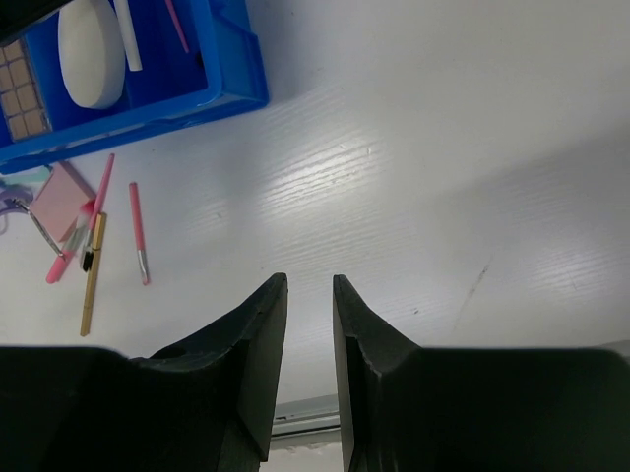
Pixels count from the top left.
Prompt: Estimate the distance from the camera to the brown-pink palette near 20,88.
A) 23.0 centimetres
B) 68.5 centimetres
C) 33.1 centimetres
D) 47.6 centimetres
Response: C) 33.1 centimetres

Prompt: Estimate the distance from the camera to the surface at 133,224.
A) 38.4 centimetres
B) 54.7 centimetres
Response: A) 38.4 centimetres

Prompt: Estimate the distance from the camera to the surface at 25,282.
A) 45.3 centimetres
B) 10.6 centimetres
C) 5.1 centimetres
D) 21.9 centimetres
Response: A) 45.3 centimetres

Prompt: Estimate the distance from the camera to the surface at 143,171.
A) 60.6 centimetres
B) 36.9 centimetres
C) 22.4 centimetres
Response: B) 36.9 centimetres

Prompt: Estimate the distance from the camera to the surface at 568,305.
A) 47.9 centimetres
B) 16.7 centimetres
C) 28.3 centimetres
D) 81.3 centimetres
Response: C) 28.3 centimetres

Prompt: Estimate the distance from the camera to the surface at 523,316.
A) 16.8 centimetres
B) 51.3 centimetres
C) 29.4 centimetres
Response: C) 29.4 centimetres

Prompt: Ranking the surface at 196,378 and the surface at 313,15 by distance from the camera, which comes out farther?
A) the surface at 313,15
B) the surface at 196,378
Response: A) the surface at 313,15

